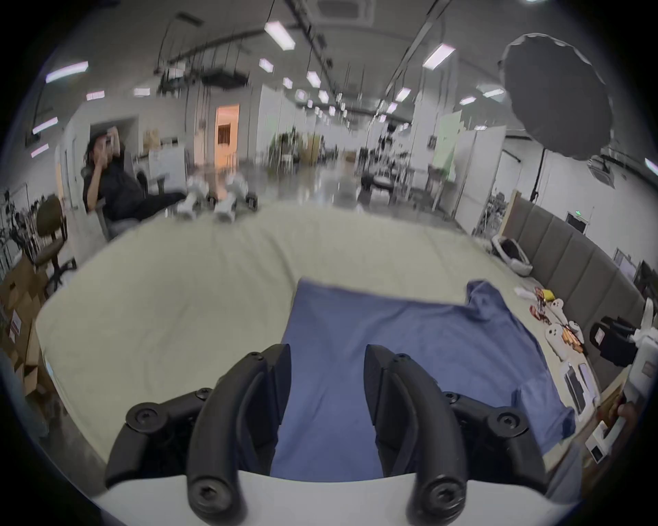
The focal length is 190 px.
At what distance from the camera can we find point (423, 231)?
0.891 meters

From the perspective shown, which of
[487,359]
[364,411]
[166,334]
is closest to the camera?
[364,411]

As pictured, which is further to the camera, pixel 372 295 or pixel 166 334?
pixel 372 295

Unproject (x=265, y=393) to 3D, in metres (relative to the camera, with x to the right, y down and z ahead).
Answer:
(-0.028, 0.057, 0.070)

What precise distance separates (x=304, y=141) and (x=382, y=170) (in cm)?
357.2

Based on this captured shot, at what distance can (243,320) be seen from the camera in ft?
1.101

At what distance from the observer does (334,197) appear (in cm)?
336.0

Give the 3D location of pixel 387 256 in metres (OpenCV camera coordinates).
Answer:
(0.193, -0.025, 0.621)

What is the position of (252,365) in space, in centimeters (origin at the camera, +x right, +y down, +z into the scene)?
(-3.4, 4.5, 7.4)

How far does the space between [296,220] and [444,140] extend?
4.208 metres

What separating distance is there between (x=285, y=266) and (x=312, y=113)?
7.287m

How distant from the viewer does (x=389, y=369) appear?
0.077 metres

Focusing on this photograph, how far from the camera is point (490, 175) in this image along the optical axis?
1923 mm

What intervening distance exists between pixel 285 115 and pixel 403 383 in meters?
7.650

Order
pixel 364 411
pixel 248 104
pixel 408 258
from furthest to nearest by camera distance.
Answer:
pixel 248 104 > pixel 408 258 > pixel 364 411

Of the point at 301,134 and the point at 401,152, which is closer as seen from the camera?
the point at 401,152

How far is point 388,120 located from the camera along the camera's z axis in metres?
5.344

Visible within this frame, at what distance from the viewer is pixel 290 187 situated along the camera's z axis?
3746mm

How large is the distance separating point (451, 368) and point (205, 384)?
424 millimetres

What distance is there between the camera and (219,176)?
4.573 meters

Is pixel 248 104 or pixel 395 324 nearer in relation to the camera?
pixel 395 324

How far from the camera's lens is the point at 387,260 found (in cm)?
59.9

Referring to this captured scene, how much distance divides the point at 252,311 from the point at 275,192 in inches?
133.20
